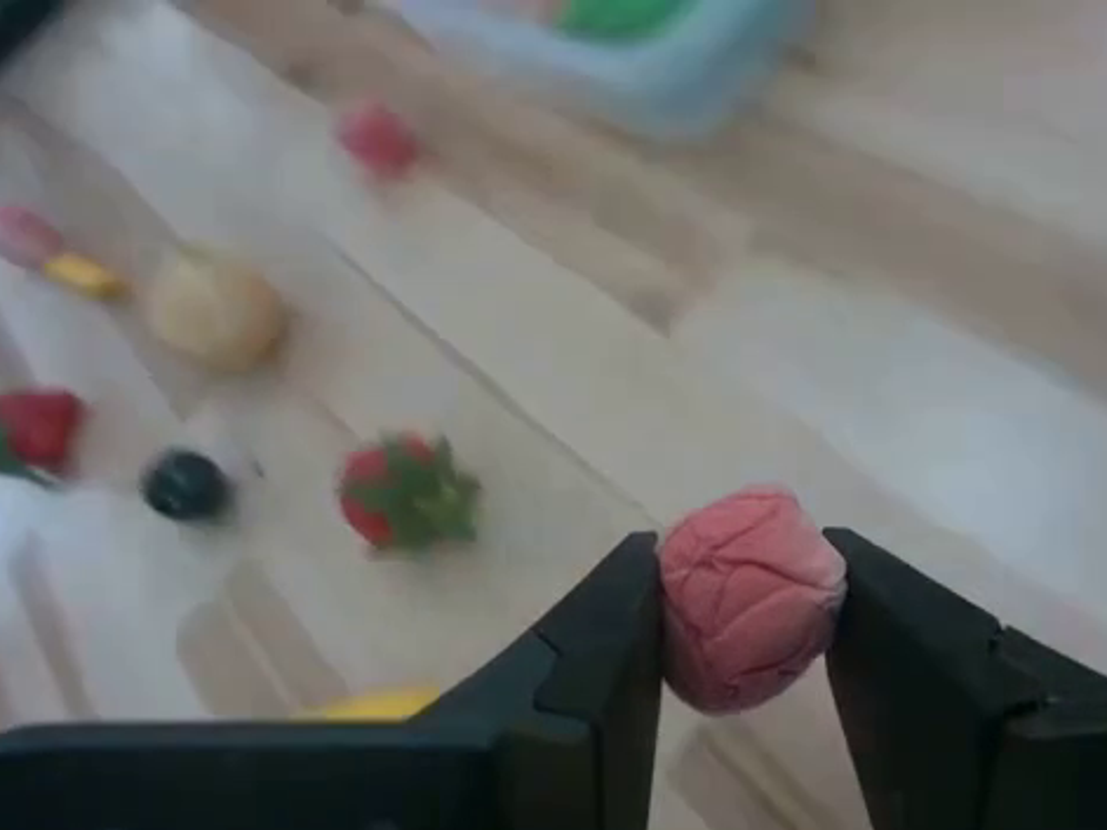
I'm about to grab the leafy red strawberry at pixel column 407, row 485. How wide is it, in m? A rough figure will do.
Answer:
0.04
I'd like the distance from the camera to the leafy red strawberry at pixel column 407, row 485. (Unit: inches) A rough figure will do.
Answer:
8
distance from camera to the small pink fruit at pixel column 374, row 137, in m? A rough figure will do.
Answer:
0.29
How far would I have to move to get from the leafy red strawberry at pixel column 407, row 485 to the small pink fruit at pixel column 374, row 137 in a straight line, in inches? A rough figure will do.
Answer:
6
